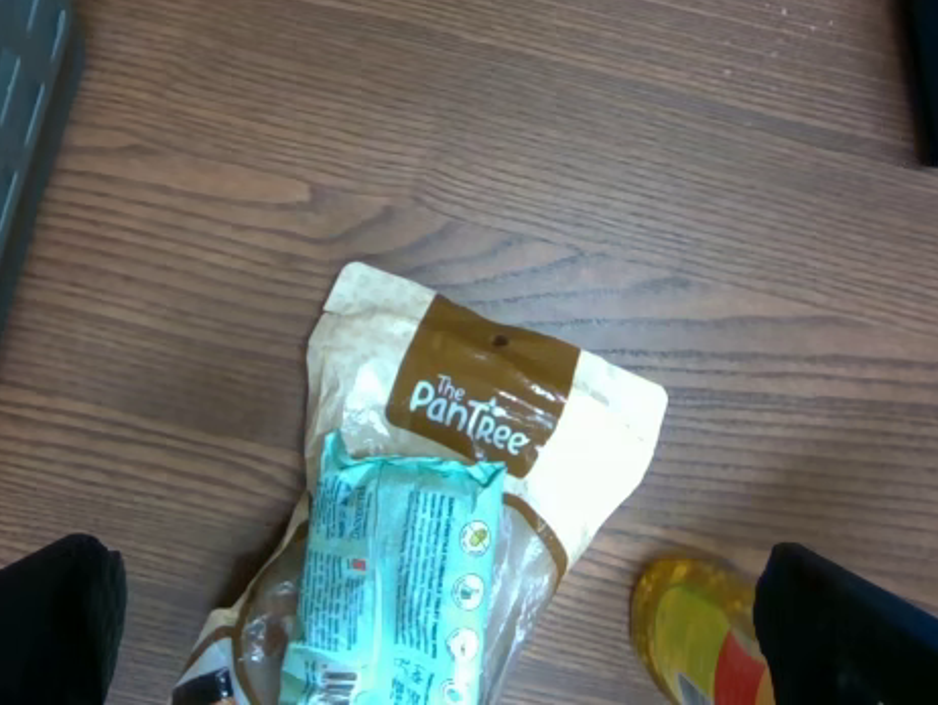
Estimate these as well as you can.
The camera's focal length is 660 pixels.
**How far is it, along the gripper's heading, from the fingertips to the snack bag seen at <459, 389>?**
~163 mm.

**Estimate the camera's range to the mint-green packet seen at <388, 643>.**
~249 mm.

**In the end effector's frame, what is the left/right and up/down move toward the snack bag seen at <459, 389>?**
Right by 13 mm / down by 64 mm.

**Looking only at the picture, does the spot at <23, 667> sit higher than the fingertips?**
No.

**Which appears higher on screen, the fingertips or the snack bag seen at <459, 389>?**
The snack bag seen at <459, 389>.

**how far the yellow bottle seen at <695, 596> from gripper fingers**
~217 mm.

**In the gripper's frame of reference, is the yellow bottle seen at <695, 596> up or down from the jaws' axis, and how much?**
Down by 140 mm.

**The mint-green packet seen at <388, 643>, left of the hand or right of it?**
Left.

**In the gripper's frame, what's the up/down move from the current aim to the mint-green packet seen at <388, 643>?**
Down by 140 mm.

